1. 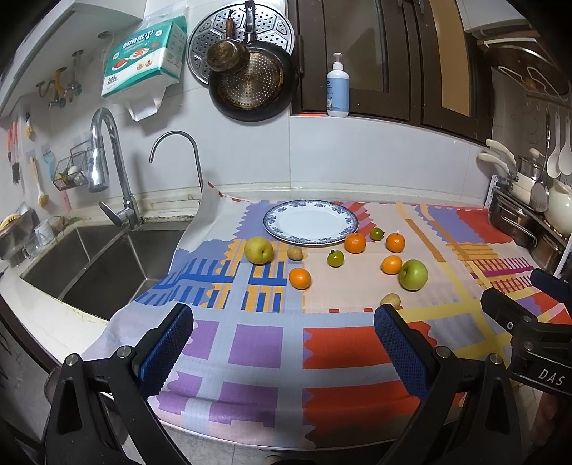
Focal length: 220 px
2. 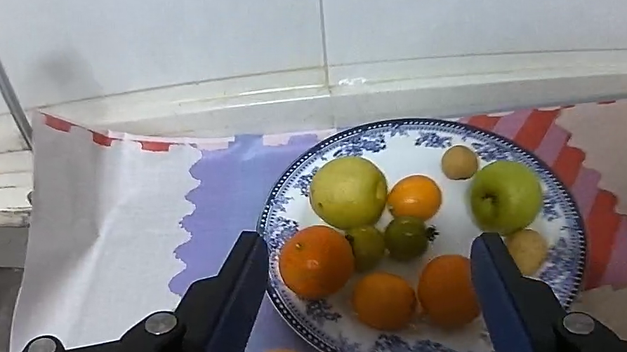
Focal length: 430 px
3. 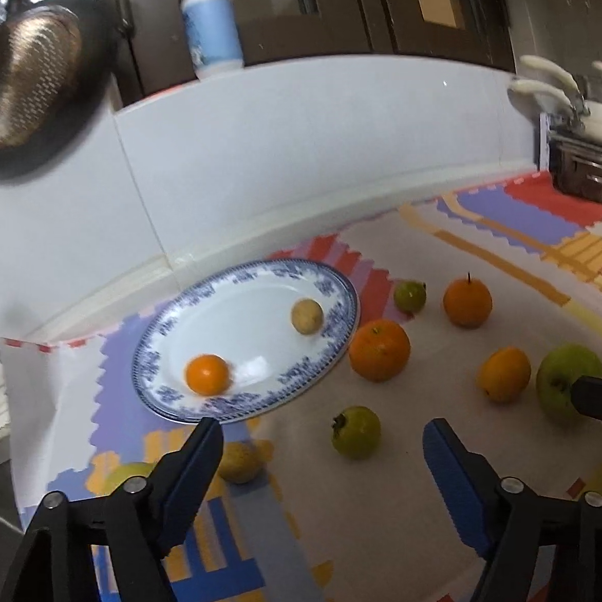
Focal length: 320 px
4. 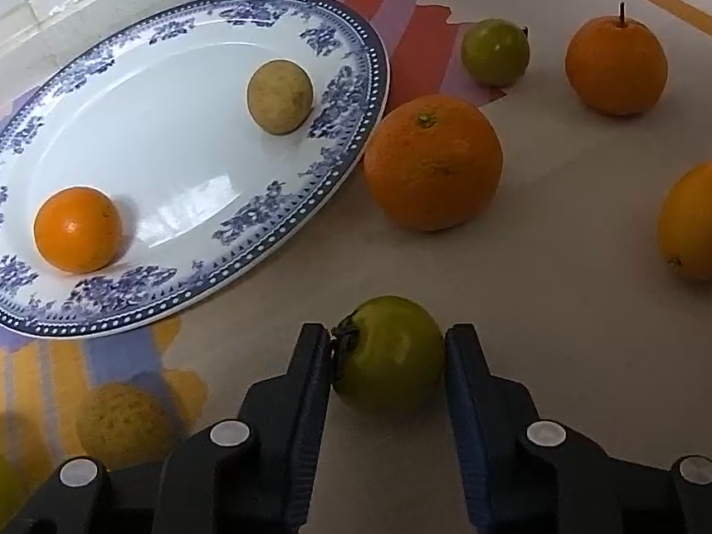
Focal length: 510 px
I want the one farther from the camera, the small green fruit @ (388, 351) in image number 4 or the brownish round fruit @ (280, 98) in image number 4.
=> The brownish round fruit.
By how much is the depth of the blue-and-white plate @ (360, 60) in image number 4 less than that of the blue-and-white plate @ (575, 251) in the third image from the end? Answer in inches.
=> 1.6 inches.
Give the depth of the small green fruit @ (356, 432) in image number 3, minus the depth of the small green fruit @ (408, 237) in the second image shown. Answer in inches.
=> -3.5 inches.
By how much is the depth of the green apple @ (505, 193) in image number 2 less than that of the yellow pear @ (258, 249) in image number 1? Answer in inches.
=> 4.3 inches.
